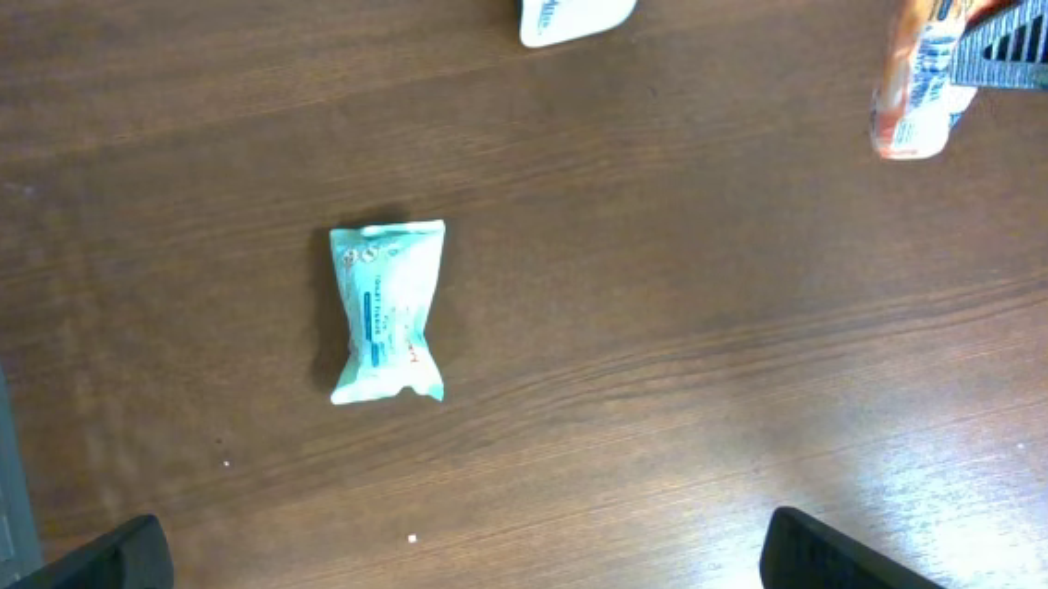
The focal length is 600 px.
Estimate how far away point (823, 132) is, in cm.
46.4
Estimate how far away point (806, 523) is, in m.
0.085
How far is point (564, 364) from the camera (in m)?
0.436
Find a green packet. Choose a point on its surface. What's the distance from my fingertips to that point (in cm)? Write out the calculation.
Where the fingertips would meet: at (466, 545), depth: about 9.5 cm
Green packet: at (385, 255), depth: about 39.5 cm
Forward = object depth - fingertip depth = 39.5 - 9.5 = 30.0 cm
Right of the fingertips: about -5.6 cm
Down from the fingertips: about -8.5 cm
Straight-line distance = sqrt(forward^2 + right^2 + down^2) = sqrt(30.0^2 + (-5.6)^2 + (-8.5)^2) = 31.7 cm
